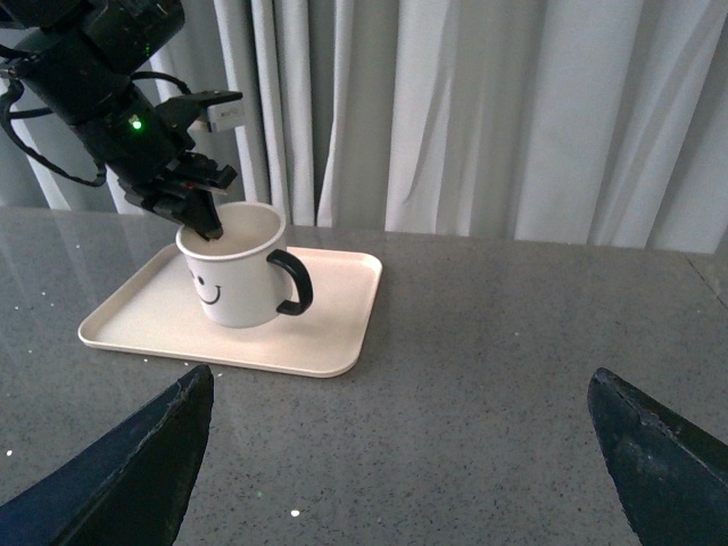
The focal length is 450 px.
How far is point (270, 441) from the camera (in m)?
0.371
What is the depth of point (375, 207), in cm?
69.8
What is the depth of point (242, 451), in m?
0.363
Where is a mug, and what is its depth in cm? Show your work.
Position in the image: (243, 270)
Edge pixels: (220, 205), (268, 321)
Size in pixels = sqrt((268 - 220)^2 + (321 - 205)^2) = 126 px
Real size: about 12.1 cm
Distance from the camera = focal length * real size / size in pixels = 450 * 12.1 / 126 = 43.2 cm
